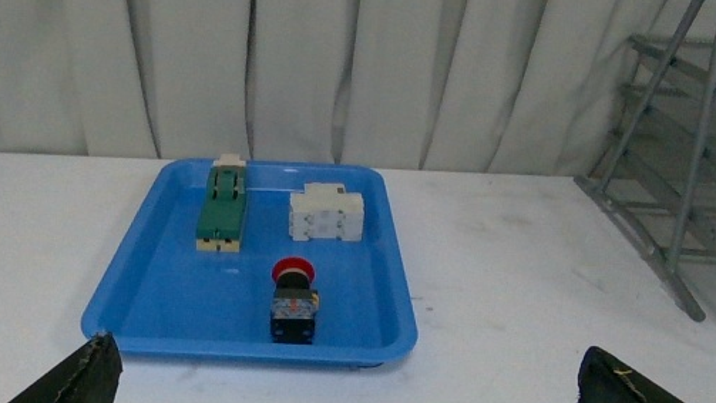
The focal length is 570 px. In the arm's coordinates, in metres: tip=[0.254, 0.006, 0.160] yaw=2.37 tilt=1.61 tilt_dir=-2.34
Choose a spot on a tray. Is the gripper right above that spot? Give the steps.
Tray: at (161, 315)
Where the gripper would land: below the picture
Error right in the picture: about -0.113 m
Error up in the picture: about 0.327 m
Picture right, in the arm's axes = (cos(yaw), sin(yaw)) = (cos(2.37), sin(2.37)) = (-0.717, 0.697)
Picture up, in the arm's axes = (-sin(yaw), cos(yaw)) = (-0.697, -0.717)
Move = error right * picture right + error up * picture up = -0.113 * (-0.717, 0.697) + 0.327 * (-0.697, -0.717) = (-0.147, -0.313) m
Target = tip + move = (0.254, 0.006) + (-0.147, -0.313) = (0.107, -0.307) m
Length of the move = sqrt((-0.147)^2 + (-0.313)^2) = 0.346 m
Lined up (within 0.02 m)? 0.346 >= 0.02, so no
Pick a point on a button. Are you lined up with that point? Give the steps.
Button: at (295, 299)
Where the gripper would land: below the picture
Error right in the picture: about 0.004 m
Error up in the picture: about 0.301 m
Picture right, in the arm's axes = (cos(yaw), sin(yaw)) = (cos(2.37), sin(2.37)) = (-0.717, 0.697)
Picture up, in the arm's axes = (-sin(yaw), cos(yaw)) = (-0.697, -0.717)
Move = error right * picture right + error up * picture up = 0.004 * (-0.717, 0.697) + 0.301 * (-0.697, -0.717) = (-0.213, -0.213) m
Target = tip + move = (0.254, 0.006) + (-0.213, -0.213) = (0.041, -0.207) m
Length of the move = sqrt((-0.213)^2 + (-0.213)^2) = 0.301 m
Lined up (within 0.02 m)? 0.301 >= 0.02, so no
